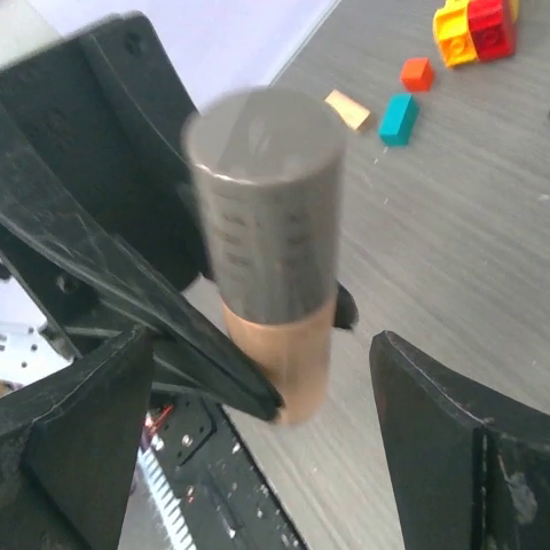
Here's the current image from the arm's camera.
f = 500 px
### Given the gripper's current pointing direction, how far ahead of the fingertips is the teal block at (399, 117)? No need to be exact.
around 15 in

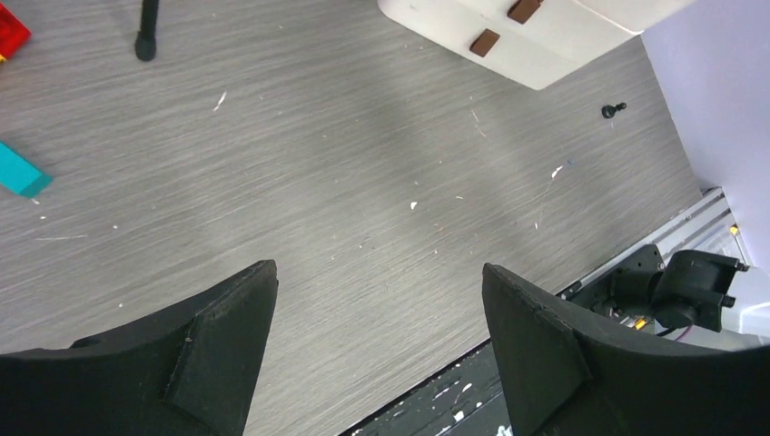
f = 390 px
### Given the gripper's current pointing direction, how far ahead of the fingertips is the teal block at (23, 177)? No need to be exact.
around 6 in

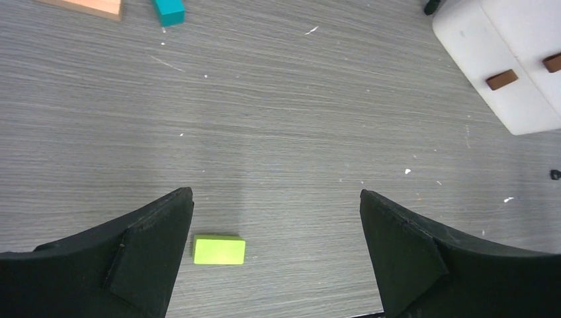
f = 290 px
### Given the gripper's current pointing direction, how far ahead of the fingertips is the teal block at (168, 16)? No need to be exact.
around 9 in

